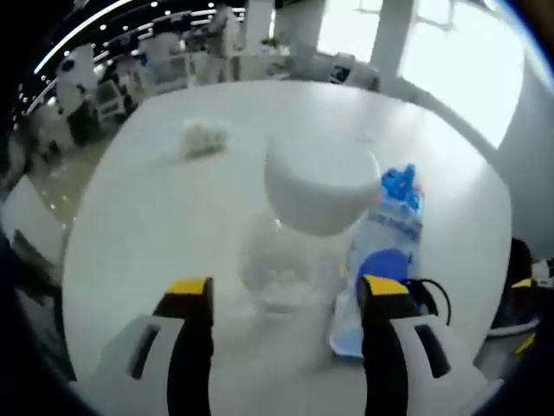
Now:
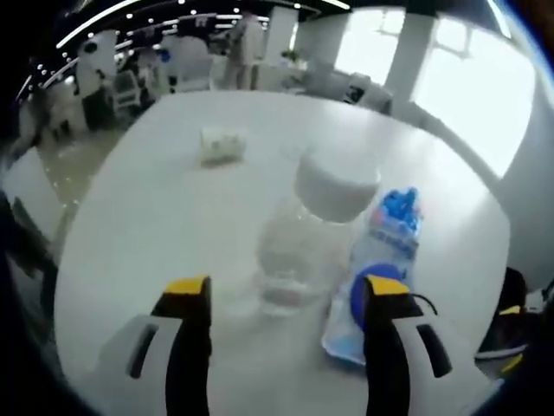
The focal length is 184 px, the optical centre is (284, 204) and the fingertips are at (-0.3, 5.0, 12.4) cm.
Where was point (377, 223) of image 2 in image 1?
[377, 205]
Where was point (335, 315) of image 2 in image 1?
[341, 311]
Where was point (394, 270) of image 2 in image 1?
[399, 255]
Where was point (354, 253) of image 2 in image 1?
[356, 241]
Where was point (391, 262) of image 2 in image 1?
[395, 246]
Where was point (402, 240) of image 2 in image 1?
[404, 222]
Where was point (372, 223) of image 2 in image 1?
[371, 206]
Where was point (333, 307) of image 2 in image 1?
[339, 302]
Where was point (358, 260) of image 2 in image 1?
[361, 248]
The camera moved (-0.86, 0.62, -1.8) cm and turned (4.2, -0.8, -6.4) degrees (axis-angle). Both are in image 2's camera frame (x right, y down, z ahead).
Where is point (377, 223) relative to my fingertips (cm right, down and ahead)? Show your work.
In image 1: (377, 205)
Lens distortion: small
With the camera's turn undone = (377, 205) rotated by (-4.2, 0.8, 6.4) degrees = (379, 229)
Shift in y = 229 - 223 = 6 px, too small to triangulate
Depth ≈ 26.8 cm
Right of the camera ≈ 15.0 cm
Down from the camera ≈ 3.0 cm
Offset = (right, down, depth) - fingertips = (15.0, 3.0, 26.8) - (-0.3, 5.0, 12.4) = (15.3, -2.0, 14.4) cm
Is that point where the fingertips would close? no
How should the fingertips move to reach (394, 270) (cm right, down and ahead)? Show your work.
In image 1: (399, 255)
Lens distortion: too large to triangulate
Depth ≈ 22.0 cm
Right of the camera ≈ 16.0 cm
Down from the camera ≈ 9.6 cm
Offset = (right, down, depth) - fingertips = (16.0, 9.6, 22.0) - (-0.3, 5.0, 12.4) = (16.3, 4.6, 9.6) cm
Is that point where the fingertips would close? no
